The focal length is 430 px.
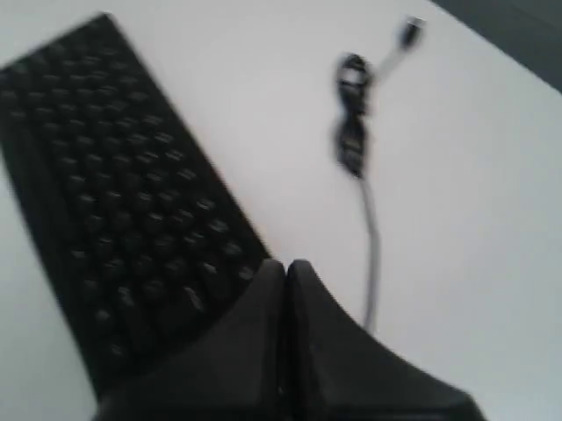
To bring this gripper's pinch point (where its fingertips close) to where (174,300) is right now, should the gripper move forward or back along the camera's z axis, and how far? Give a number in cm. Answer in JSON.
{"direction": "forward", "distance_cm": 15.3}

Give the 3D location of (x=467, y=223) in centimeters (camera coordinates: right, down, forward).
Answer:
(12.7, 2.1, 29.6)

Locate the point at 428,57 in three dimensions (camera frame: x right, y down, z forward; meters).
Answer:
(0.123, -0.112, 0.361)

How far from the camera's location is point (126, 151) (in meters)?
0.332

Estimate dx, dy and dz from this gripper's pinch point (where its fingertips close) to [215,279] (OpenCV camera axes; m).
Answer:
(-0.043, 0.022, 0.156)

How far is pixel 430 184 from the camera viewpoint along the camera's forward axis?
31.1cm

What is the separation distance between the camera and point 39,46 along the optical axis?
1.282 ft

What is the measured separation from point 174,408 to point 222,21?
400 millimetres

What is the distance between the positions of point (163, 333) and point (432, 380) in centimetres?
23.0

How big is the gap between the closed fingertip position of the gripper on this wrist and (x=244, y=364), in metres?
0.056

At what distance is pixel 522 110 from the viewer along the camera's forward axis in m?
0.331

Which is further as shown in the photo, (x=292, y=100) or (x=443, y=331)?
(x=292, y=100)

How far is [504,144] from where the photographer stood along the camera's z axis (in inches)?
12.59

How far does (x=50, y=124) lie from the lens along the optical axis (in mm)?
351

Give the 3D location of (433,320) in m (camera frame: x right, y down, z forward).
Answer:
(0.095, 0.079, 0.270)

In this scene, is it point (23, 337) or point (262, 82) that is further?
point (262, 82)

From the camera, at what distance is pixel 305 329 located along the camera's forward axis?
0.080 meters

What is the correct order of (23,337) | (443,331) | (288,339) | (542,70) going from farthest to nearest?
1. (542,70)
2. (23,337)
3. (443,331)
4. (288,339)

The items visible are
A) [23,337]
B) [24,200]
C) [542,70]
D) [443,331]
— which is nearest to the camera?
[443,331]

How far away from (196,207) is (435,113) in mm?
196

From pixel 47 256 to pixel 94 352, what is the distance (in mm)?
81

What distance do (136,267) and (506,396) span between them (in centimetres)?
23.6

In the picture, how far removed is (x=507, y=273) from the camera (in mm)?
278

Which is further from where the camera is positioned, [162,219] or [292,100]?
[292,100]

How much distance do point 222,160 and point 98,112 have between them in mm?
109

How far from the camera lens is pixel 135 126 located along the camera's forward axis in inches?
13.43

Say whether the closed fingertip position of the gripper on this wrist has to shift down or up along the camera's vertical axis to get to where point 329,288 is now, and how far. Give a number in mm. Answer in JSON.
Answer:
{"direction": "down", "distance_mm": 30}
